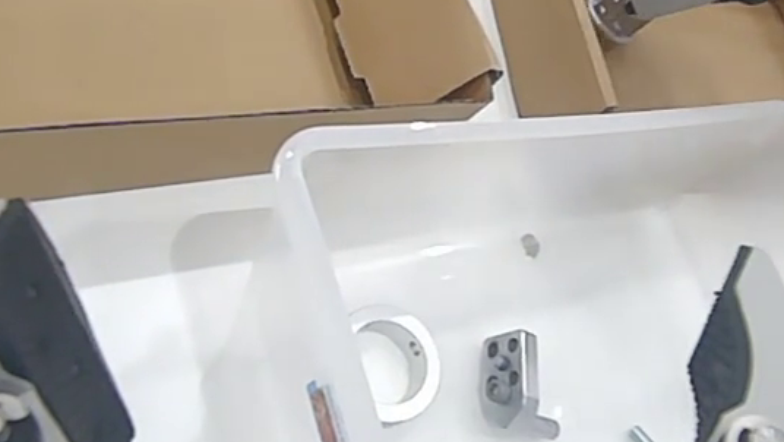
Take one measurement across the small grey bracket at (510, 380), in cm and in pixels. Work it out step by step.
Actual span ≈ 4.6 cm
Edge pixels: (498, 335), (525, 435)
Span in pixels = √((525 - 498)² + (435 - 335)²) = 104 px
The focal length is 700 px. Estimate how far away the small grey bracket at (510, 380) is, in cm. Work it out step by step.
Distance from the camera = focal length × actual span / span in pixels = 700 × 4.6 / 104 = 31.0 cm
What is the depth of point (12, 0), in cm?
31.3
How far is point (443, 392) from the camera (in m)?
0.315
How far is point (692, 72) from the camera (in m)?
0.496
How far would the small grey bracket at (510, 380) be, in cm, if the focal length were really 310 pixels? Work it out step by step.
Distance from the camera = focal length × actual span / span in pixels = 310 × 4.6 / 104 = 13.7 cm
